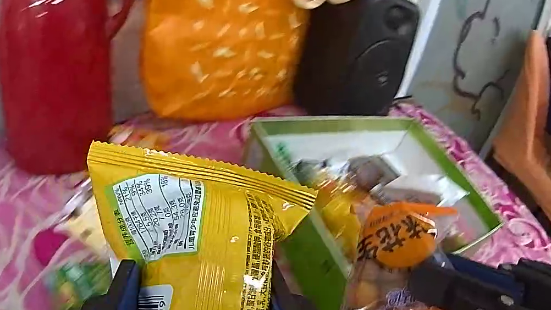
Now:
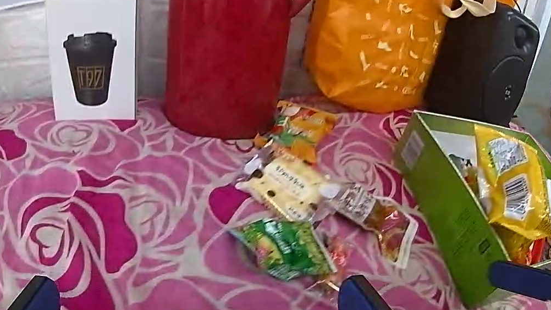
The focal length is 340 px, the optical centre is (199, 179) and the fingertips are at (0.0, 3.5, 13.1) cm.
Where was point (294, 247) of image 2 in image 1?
[94, 290]
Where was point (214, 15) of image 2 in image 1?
[29, 50]
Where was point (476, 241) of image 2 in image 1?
[319, 258]
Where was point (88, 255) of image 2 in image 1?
out of view
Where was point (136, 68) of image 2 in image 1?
out of view
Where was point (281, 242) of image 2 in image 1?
[84, 285]
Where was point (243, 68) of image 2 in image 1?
[65, 99]
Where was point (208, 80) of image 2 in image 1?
[34, 116]
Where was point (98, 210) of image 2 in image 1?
out of view
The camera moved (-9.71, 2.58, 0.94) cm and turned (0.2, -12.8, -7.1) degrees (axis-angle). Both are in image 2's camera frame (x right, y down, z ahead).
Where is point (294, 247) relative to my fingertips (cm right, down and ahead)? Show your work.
Same point in image 1: (94, 290)
Lens distortion: too large to triangulate
Depth by eye ~ 22.6 cm
Right of the camera ~ 6.6 cm
Down from the camera ~ 4.7 cm
From the fingertips = (right, down, depth) - fingertips = (6.6, 4.7, 22.6) - (0.0, 3.5, 13.1) = (6.6, 1.2, 9.5) cm
Between the fingers? no
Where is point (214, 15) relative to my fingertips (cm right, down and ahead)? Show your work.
Same point in image 1: (29, 50)
Lens distortion: too large to triangulate
Depth by eye ~ 29.8 cm
Right of the camera ~ 1.5 cm
Down from the camera ~ -15.8 cm
From the fingertips = (right, down, depth) - fingertips = (1.5, -15.8, 29.8) - (0.0, 3.5, 13.1) = (1.5, -19.3, 16.7) cm
Between the fingers? no
